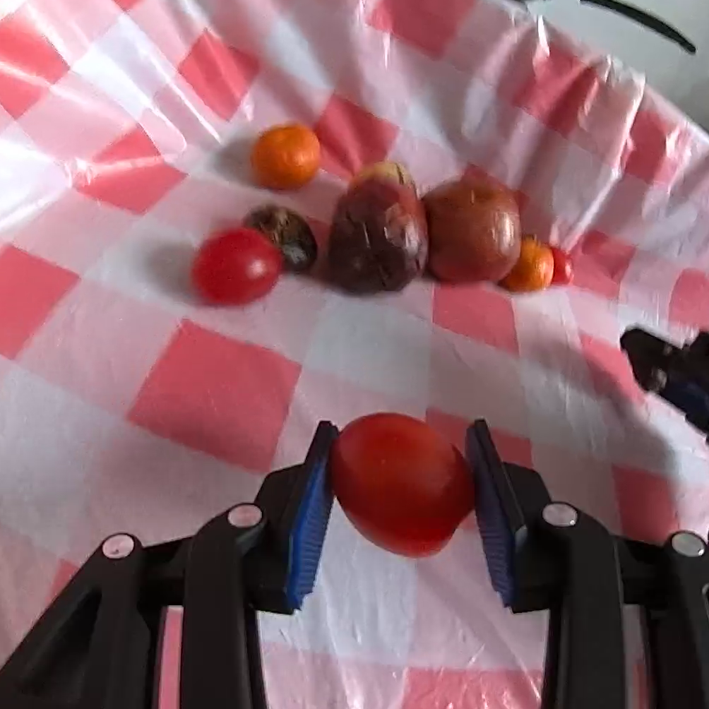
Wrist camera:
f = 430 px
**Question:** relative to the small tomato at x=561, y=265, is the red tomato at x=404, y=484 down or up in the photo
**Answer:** down

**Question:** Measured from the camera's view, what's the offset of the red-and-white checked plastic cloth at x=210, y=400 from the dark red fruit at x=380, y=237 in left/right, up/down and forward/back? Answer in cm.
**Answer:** 6.1 left; 6.8 down; 4.9 back

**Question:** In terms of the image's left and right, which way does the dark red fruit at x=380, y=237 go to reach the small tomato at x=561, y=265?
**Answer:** right

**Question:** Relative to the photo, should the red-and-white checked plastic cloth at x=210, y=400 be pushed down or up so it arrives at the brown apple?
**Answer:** up

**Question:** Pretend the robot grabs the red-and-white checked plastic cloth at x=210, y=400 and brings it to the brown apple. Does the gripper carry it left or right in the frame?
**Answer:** right

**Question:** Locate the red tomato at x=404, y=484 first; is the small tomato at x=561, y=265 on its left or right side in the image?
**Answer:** right

